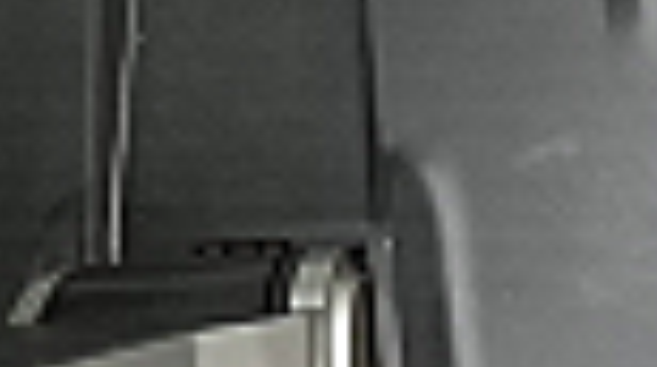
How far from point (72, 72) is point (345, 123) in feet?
0.626

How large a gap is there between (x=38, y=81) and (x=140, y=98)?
0.073m

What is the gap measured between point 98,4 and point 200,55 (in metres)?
0.083

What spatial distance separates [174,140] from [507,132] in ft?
0.657

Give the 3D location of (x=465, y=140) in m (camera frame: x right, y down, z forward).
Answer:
(0.070, -0.022, 0.406)

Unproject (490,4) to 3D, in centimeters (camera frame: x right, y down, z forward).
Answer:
(8.5, -9.5, 41.4)

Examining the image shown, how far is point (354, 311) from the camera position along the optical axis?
1.106ft

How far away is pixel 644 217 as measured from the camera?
0.385 m

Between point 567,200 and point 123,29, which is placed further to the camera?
point 123,29

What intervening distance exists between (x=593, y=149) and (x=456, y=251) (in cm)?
8.4

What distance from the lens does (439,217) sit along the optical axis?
0.402 m

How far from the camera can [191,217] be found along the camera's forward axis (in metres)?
0.464

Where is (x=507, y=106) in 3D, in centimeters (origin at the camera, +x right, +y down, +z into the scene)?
(9.1, -4.0, 40.5)

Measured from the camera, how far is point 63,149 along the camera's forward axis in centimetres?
48.5

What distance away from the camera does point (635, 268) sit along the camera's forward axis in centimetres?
38.3

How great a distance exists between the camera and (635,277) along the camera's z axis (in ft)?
1.256

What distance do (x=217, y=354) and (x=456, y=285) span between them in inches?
6.46

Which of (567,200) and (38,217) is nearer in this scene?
(567,200)

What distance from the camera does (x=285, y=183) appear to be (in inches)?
17.27

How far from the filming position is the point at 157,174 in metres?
0.474
